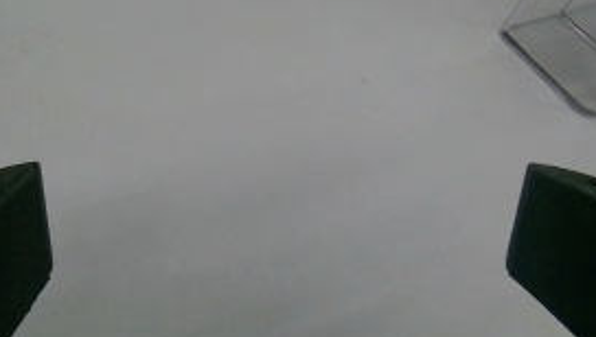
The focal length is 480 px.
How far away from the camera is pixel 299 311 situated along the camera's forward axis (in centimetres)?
13.9

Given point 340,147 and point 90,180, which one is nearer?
point 90,180

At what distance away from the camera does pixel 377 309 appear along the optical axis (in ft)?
0.476

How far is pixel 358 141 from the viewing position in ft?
0.596

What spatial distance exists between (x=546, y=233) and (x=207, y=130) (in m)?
0.114

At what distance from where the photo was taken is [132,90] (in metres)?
0.173

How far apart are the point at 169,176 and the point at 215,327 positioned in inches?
2.07

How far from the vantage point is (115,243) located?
0.138m

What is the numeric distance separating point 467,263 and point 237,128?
0.091 m

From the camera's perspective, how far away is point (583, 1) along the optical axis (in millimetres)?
248

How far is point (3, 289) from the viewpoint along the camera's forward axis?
0.070m

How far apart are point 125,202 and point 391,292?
3.44 inches

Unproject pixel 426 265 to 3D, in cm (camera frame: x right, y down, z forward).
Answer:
(4.1, 3.1, 15.7)

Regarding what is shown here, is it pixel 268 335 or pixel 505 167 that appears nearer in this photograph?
pixel 268 335

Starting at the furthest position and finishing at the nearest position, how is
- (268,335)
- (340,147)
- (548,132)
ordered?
(548,132) > (340,147) > (268,335)

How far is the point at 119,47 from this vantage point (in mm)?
185

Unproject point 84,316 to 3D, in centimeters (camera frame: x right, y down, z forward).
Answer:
(-5.9, 4.1, 12.5)

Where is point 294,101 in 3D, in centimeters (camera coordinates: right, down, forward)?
(-0.2, -2.6, 18.7)

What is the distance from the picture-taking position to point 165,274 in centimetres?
13.7

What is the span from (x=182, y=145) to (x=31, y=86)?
0.061 m

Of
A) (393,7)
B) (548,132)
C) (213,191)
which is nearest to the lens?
(213,191)

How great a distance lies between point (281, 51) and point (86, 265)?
0.117 metres

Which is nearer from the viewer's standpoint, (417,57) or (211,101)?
(211,101)
